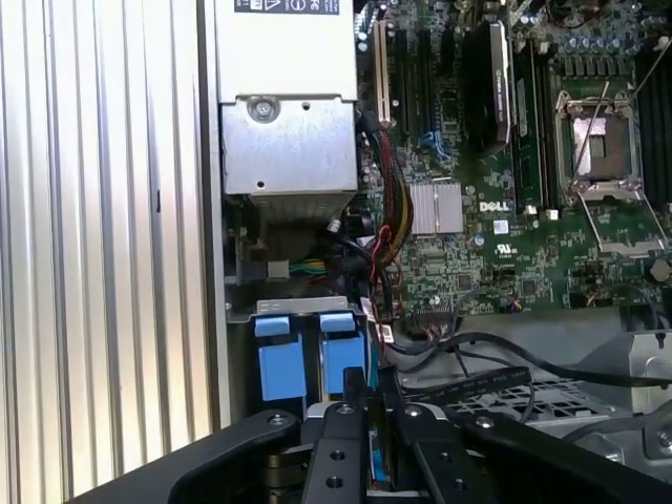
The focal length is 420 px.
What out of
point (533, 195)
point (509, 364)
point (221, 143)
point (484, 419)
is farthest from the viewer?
point (509, 364)

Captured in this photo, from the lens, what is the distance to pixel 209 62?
18.9 cm

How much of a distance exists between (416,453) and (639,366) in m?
0.274

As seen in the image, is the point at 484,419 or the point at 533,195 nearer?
the point at 484,419

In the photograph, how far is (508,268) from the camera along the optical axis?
35.7 centimetres

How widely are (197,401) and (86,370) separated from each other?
0.304 feet

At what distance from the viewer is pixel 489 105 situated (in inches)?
11.65

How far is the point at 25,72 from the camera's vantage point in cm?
33.8

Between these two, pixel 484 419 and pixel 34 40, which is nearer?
pixel 484 419

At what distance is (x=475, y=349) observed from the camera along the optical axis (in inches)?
14.35

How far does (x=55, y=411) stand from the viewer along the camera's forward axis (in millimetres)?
330

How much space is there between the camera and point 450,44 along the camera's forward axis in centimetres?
35.3

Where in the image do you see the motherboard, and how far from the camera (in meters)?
[494, 210], 0.357 meters

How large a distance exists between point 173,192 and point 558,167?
1.093 feet

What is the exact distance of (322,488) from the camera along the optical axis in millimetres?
75

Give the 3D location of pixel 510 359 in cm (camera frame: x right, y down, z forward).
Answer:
(15.5, 9.0, 36.5)

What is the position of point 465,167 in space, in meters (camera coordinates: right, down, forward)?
(0.111, -0.077, 0.355)

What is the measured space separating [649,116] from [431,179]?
0.214m
